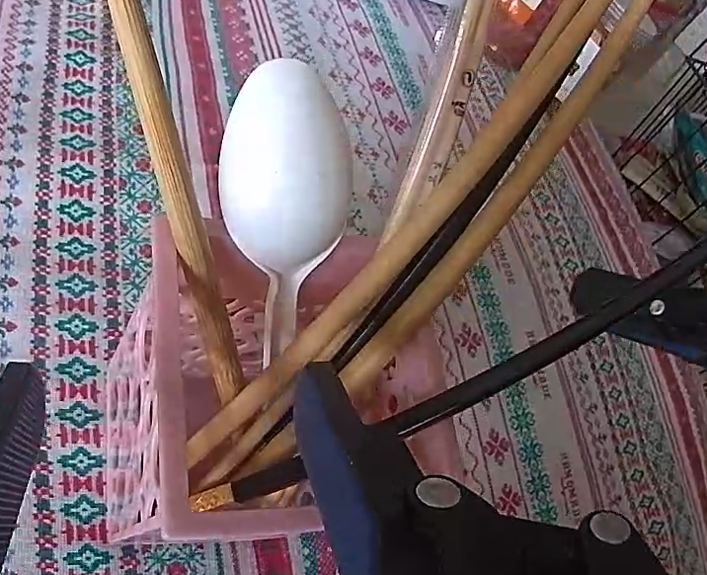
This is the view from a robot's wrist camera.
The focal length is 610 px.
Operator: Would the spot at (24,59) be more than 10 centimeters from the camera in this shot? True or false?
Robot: True.
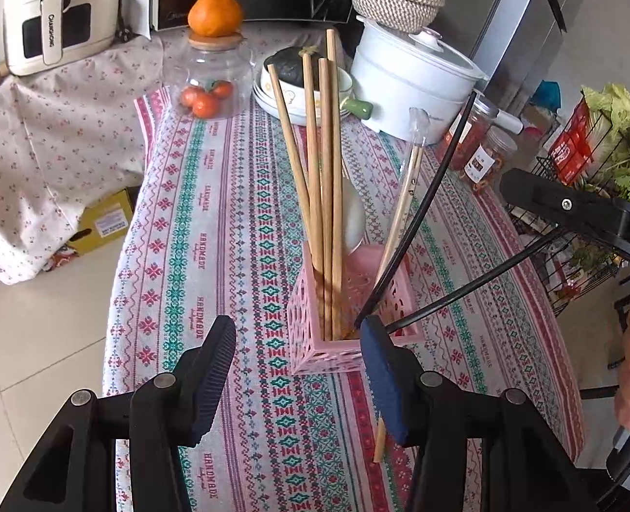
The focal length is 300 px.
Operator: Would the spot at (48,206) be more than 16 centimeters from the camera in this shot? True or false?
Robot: True.
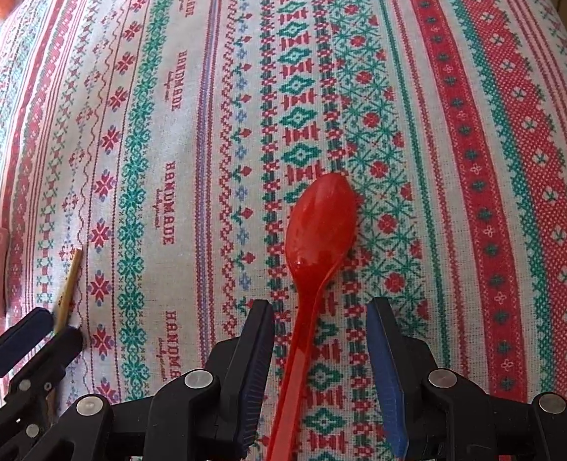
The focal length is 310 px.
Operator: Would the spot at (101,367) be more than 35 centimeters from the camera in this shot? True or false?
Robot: False.
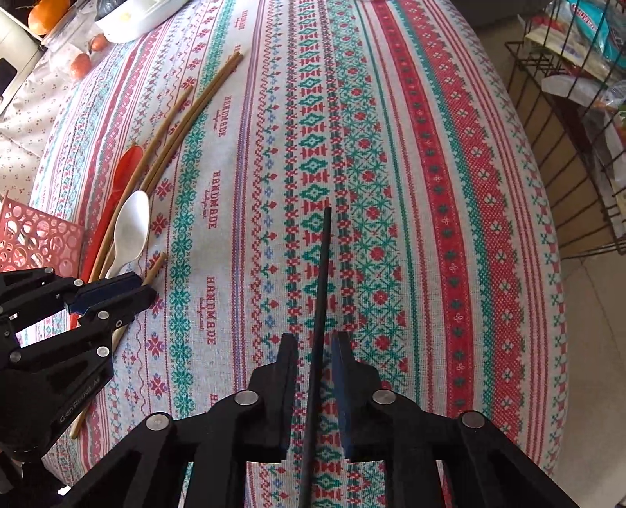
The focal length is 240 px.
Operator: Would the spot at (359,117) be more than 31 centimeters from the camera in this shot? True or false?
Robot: False.
